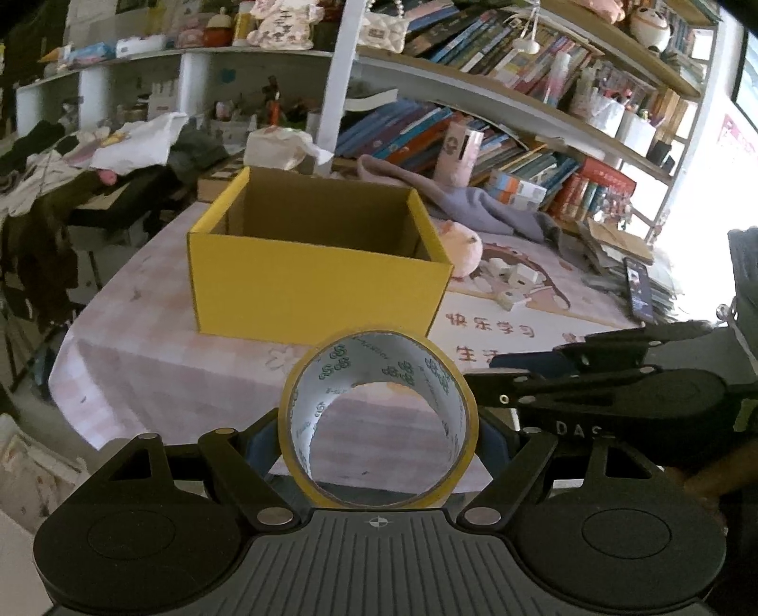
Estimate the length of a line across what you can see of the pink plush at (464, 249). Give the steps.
True span ~ 8.2 cm
Edge pixels: (454, 222), (472, 272)
Apparent span = sqrt((472 - 454)**2 + (272 - 222)**2) = 53 px
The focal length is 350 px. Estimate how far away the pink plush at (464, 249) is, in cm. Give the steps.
Depth = focal length * true span / apparent span = 350 * 8.2 / 53 = 54.2 cm
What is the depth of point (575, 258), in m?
0.770
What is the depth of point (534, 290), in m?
0.589
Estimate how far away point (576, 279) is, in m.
0.691
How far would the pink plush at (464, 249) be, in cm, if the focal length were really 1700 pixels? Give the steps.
Depth = focal length * true span / apparent span = 1700 * 8.2 / 53 = 263.0 cm
